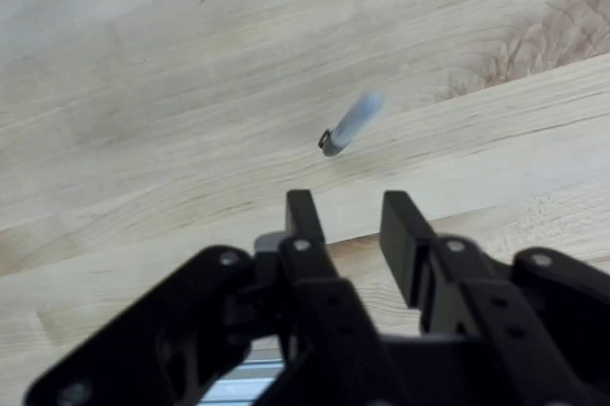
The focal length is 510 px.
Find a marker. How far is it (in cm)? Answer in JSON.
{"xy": [355, 122], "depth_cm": 35.2}
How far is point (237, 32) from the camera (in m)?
0.355
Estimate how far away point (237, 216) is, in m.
0.407
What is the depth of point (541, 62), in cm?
32.5
